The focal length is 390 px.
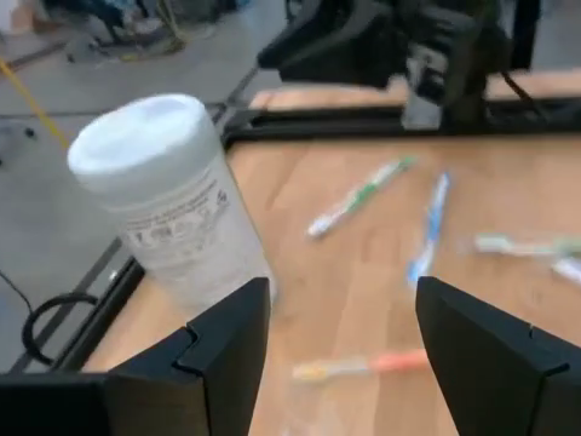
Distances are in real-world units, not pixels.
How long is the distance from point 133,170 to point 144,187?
0.013 m

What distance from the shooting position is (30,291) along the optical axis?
1.840 meters

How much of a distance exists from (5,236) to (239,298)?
2655mm

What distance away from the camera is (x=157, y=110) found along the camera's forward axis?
0.297 m

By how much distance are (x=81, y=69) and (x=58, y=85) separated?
0.313 metres

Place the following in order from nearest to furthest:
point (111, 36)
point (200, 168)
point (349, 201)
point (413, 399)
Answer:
point (200, 168), point (413, 399), point (349, 201), point (111, 36)

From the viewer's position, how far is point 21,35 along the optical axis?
4.570m

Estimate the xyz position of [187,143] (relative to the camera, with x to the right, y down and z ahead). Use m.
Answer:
(-0.070, -0.050, 0.268)

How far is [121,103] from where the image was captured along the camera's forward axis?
10.237ft

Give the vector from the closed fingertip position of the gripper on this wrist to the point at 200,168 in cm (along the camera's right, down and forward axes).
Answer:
(-7.7, -5.5, 17.0)

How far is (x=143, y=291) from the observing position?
465 mm

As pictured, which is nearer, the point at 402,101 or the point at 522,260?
the point at 522,260

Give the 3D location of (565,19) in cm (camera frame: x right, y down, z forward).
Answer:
(192.0, -137.9, 264.8)

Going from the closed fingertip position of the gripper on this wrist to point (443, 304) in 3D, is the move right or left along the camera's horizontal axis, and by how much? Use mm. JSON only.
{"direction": "right", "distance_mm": 21}

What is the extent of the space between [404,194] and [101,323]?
1.243ft

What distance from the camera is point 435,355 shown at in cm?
9.3

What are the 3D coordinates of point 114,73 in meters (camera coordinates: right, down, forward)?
(-1.637, -1.345, 3.700)

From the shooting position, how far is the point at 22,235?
219.7 centimetres

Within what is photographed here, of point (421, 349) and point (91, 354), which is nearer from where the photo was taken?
point (421, 349)

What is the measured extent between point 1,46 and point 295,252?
220.65 inches

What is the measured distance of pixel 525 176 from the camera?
0.449 m

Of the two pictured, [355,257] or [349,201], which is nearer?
[355,257]

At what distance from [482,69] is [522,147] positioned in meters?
0.111

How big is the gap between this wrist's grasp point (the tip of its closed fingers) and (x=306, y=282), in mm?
310

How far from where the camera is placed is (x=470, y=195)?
0.448 m

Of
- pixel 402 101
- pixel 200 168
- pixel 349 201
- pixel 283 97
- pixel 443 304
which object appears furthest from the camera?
pixel 283 97

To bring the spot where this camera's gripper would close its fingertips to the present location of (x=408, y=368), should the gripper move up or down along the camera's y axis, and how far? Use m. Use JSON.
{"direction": "down", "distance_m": 0.107}
